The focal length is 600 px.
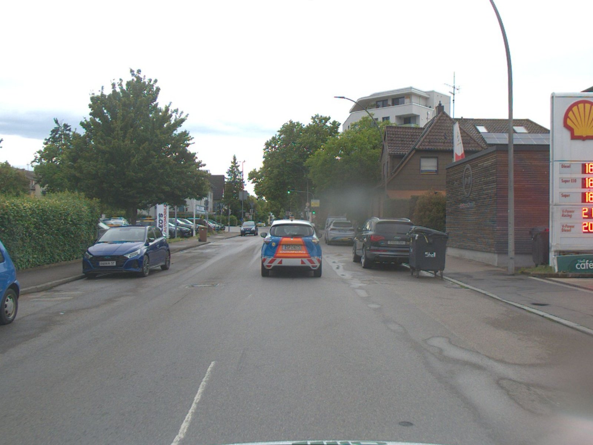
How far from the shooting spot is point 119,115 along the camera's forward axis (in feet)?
100

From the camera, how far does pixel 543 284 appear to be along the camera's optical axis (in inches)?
607

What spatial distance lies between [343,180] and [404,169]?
11257mm

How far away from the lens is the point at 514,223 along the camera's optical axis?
20.1m

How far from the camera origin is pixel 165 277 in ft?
56.8

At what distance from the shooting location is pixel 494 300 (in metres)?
12.9

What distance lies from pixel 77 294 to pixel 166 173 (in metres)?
17.0

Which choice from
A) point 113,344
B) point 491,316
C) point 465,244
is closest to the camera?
point 113,344

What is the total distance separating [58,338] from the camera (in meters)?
8.55

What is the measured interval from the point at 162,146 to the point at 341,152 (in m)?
23.0

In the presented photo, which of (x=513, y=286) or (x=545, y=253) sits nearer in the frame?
(x=513, y=286)

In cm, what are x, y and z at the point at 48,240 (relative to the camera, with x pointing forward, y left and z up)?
(1934, 795, -55)

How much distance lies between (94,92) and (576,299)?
1036 inches

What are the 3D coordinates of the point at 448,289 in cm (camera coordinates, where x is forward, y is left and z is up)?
(1489, -379, -159)

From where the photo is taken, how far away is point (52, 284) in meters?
15.2

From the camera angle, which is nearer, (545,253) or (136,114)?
(545,253)

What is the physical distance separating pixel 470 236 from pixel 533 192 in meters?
3.77

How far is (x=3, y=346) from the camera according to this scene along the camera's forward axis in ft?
25.8

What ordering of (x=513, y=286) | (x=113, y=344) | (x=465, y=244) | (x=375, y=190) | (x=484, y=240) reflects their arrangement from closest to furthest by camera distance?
(x=113, y=344) → (x=513, y=286) → (x=484, y=240) → (x=465, y=244) → (x=375, y=190)

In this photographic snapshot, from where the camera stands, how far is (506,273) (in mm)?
18214

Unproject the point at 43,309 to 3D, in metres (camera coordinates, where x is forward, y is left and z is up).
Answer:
(11.41, 4.78, -1.55)

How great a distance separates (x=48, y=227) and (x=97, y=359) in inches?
530

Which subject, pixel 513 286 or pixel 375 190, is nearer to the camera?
pixel 513 286
